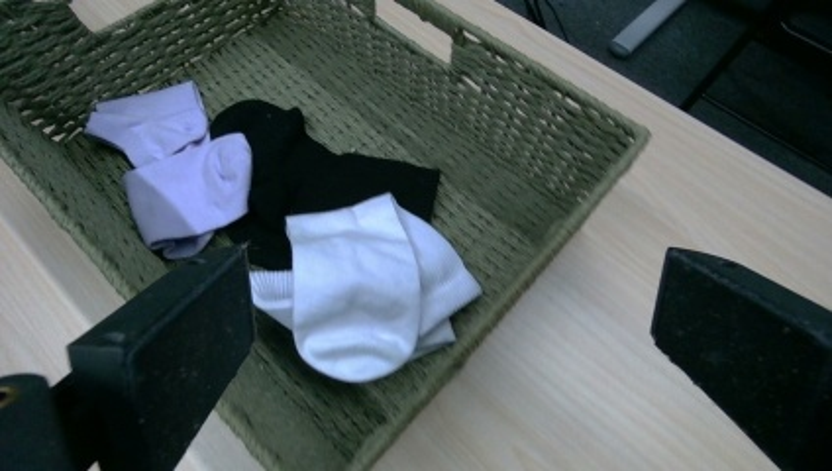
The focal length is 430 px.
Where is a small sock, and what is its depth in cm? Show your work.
Position in the image: (189, 189)
Edges: (136, 223), (251, 177)
Size in pixels = √((251 - 136)² + (223 - 177)²) = 124 px
True size ≈ 9.0 cm
Distance from the camera = focal length × true size / size in pixels = 430 × 9.0 / 124 = 31.2 cm
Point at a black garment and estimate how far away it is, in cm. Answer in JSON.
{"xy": [307, 181], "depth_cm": 34.8}
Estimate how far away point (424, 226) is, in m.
0.32
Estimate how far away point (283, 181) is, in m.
0.34
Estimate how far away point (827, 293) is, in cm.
32.9
